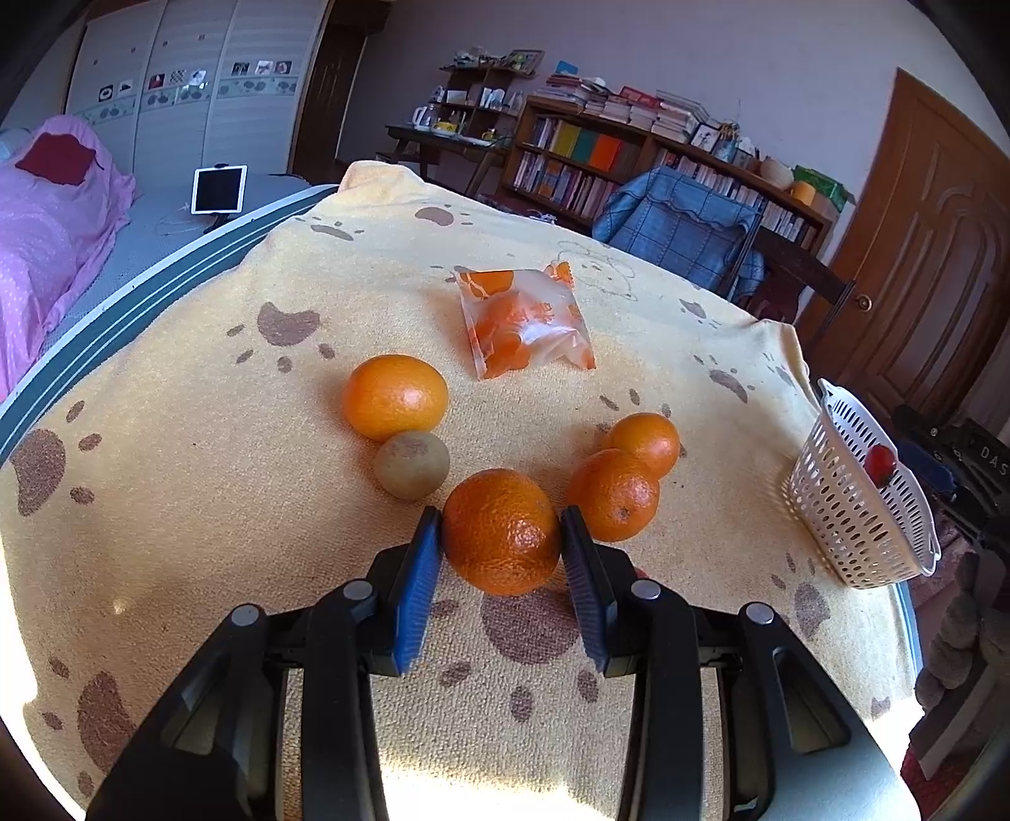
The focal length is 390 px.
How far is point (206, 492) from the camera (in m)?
0.120
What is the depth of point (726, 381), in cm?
31.6
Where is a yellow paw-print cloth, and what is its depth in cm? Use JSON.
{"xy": [189, 505], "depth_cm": 11.3}
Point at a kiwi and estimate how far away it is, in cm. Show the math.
Location: (411, 466)
Endpoints: (381, 488), (442, 441)
Apparent size = sqrt((442 - 381)^2 + (488 - 441)^2) = 77 px
True size ≈ 3.0 cm
Depth = focal length * true size / apparent size = 390 * 3.0 / 77 = 15.2 cm
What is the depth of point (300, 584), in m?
0.113
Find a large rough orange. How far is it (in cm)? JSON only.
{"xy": [501, 549], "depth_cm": 10.5}
